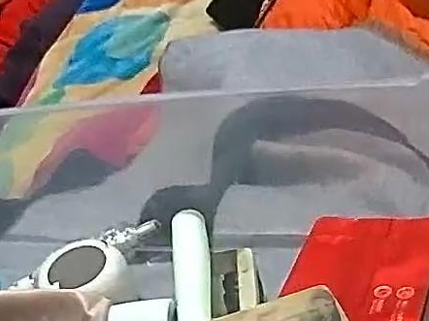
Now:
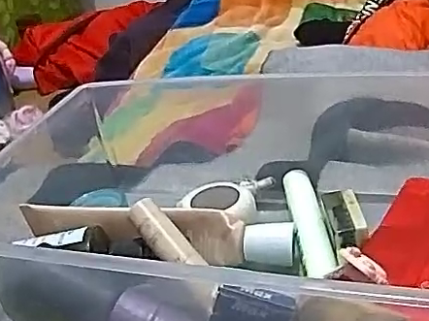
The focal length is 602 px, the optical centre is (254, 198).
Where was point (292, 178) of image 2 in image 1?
[181, 222]
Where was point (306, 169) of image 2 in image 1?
[200, 203]
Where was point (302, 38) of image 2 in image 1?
[216, 15]
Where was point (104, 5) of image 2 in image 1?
out of view
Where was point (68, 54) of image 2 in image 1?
out of view
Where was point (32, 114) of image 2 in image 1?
out of view
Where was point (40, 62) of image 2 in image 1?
out of view
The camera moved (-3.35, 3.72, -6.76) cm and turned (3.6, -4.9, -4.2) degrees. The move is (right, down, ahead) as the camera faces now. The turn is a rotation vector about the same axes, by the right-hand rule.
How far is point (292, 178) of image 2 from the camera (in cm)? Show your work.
Same point in image 1: (181, 222)
Lens distortion: small
With the camera's turn undone = (181, 222) rotated by (-3.6, 4.9, 4.2) degrees = (230, 256)
Disparity in y = 256 - 178 = 78 px
Pixels from centre = 256 - 198 = 58 px
Depth = (focal length * move down - pixels from centre * move ahead) / disparity = (602 * 3.72 - 58 * (-6.76)) / 78 = (2239.44 - (-392.08)) / 78 = 2631.52 / 78 = 33.7 cm
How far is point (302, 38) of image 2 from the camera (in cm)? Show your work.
Same point in image 1: (216, 15)
Lens distortion: too large to triangulate
Depth ~ 76.3 cm
